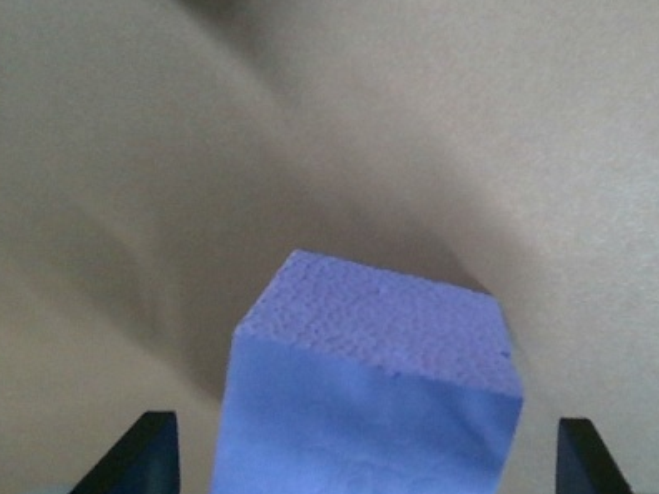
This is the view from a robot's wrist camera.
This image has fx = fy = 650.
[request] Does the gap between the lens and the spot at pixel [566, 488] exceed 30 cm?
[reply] No.
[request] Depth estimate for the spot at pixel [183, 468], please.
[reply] 21 cm or so.
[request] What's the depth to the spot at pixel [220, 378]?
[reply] That's 20 cm.
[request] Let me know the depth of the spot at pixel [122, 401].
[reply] It's roughly 21 cm from the lens.
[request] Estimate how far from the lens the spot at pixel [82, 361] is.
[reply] I'd estimate 21 cm.
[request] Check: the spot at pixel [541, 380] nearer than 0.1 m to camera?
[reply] No.
